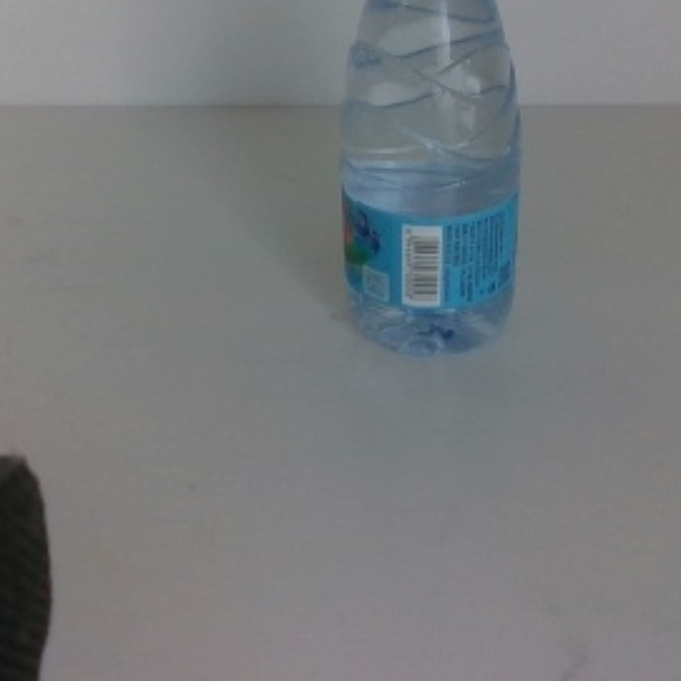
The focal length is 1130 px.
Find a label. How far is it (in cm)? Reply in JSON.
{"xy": [425, 265], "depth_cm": 38.6}
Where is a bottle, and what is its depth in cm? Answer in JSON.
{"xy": [430, 99], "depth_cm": 36.3}
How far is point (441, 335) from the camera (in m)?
0.40
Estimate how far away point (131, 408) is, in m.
0.40
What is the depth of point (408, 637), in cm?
30.4
